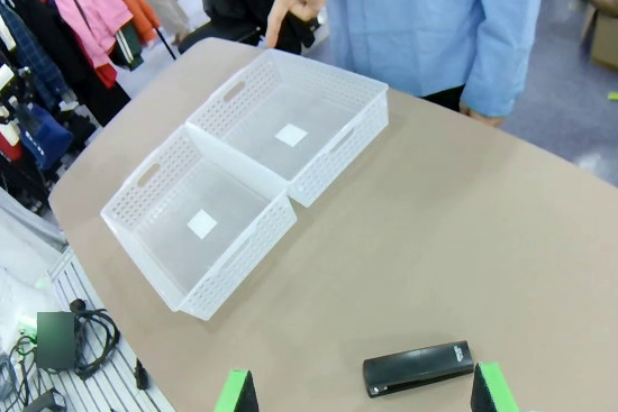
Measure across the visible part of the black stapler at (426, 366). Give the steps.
Actual span ~ 11.2 cm
Endpoints: (364, 379), (471, 358)
Apparent span = sqrt((471 - 364)**2 + (379 - 358)**2) = 109 px
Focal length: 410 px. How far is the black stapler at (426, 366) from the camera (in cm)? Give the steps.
Distance = focal length * actual span / apparent span = 410 * 11.2 / 109 = 42.1 cm
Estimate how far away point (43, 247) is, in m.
1.708
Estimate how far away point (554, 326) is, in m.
0.424
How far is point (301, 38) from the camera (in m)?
2.158
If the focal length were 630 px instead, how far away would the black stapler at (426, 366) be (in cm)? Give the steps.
Distance = focal length * actual span / apparent span = 630 * 11.2 / 109 = 64.7 cm
